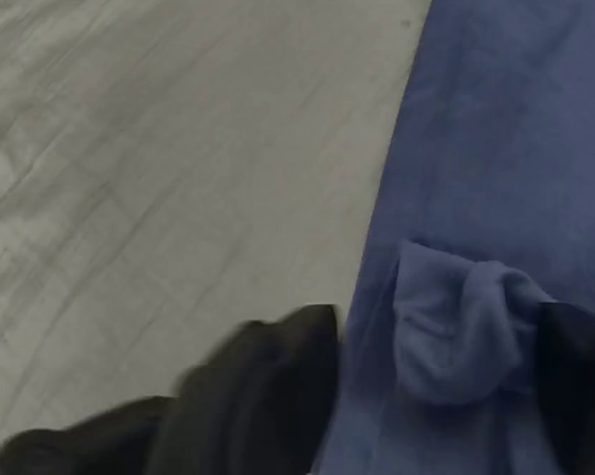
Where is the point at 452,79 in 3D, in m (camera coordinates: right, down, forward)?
(0.066, -0.069, 0.156)

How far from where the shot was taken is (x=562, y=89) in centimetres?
14.7

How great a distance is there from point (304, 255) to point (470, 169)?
2.88 inches

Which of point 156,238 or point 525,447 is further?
point 156,238

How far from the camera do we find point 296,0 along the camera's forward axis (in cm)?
17.3

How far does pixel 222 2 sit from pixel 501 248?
0.173 metres

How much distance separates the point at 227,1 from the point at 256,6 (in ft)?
0.056

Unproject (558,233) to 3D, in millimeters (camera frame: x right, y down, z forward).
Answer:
(100, 2, 136)

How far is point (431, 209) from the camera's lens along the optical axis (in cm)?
14.5

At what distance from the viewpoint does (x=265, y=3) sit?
0.576 ft

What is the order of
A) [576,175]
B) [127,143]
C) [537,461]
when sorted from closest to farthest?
[537,461]
[576,175]
[127,143]

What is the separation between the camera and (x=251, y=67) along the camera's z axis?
0.167 meters

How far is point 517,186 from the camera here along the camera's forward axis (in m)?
0.142

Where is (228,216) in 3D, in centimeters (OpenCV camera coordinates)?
(-2.6, -0.7, 15.2)

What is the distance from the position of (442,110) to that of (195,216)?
10.8 centimetres

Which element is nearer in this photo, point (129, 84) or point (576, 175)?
point (576, 175)

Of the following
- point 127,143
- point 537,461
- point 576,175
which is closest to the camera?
point 537,461

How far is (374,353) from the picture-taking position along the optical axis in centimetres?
13.7

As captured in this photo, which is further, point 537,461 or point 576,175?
point 576,175

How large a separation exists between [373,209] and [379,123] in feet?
0.117

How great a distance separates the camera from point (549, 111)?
5.76 inches

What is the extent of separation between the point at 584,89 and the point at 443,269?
116mm

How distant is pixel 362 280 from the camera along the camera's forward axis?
0.457 ft
